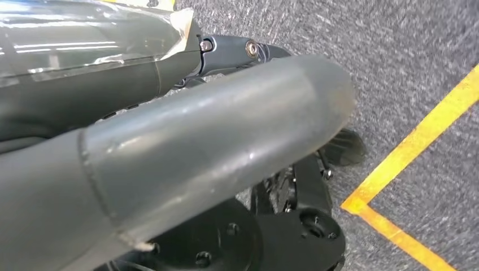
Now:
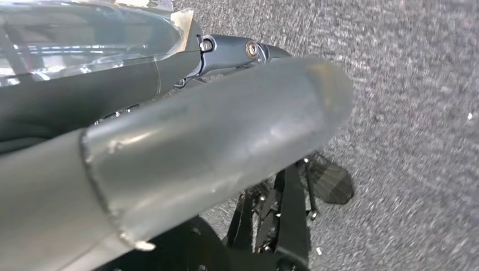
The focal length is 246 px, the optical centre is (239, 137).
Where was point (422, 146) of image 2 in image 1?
[412, 82]
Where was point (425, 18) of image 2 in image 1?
out of view
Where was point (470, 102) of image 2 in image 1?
[445, 26]
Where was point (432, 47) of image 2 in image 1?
out of view
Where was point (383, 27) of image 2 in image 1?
out of view
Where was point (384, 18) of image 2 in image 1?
out of view
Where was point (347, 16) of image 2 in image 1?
out of view
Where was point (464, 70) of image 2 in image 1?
out of view
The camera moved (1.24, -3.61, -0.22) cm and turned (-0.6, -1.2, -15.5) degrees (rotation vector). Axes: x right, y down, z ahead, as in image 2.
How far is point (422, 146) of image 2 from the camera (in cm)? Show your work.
Match in image 1: (412, 82)
Lens distortion: small
Corrected for the turn = (412, 82) rotated by (0.6, 1.2, 15.5) degrees = (429, 128)
Parallax in y = 128 - 146 = -18 px
Pixels from centre = 128 - 137 = -9 px
Depth = (focal length * move down - pixels from centre * move ahead) / parallax = (246 * (-3.61) - (-9) * (-0.22)) / (-18) = (-888.06 - 1.98) / (-18) = -890.04 / (-18) = 49.4 cm
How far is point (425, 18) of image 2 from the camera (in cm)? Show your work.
Match in image 1: out of view, so can't triangulate
Depth ~ 45.0 cm
